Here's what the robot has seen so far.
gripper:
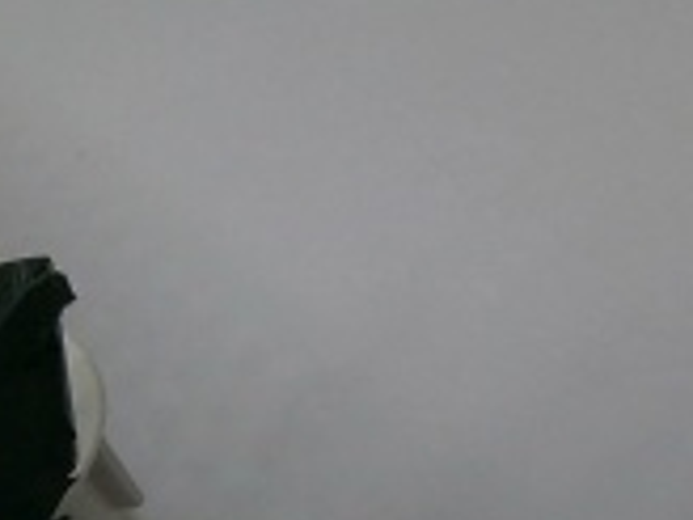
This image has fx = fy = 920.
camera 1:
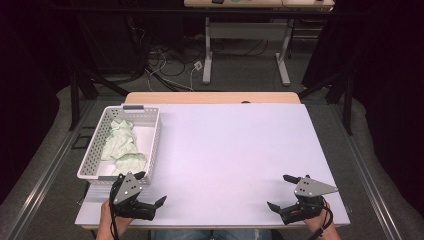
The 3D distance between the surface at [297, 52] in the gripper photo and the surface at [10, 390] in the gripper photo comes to 212 mm.
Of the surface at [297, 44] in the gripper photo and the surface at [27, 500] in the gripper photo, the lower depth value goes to the surface at [27, 500] in the gripper photo.
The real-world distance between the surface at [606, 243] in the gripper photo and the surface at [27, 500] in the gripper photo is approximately 157 mm.
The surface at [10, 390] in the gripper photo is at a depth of 83 mm.
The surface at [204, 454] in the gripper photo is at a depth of 195 mm.
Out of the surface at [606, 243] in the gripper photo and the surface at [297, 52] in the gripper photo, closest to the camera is the surface at [606, 243] in the gripper photo.
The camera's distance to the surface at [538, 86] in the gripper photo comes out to 252 mm.
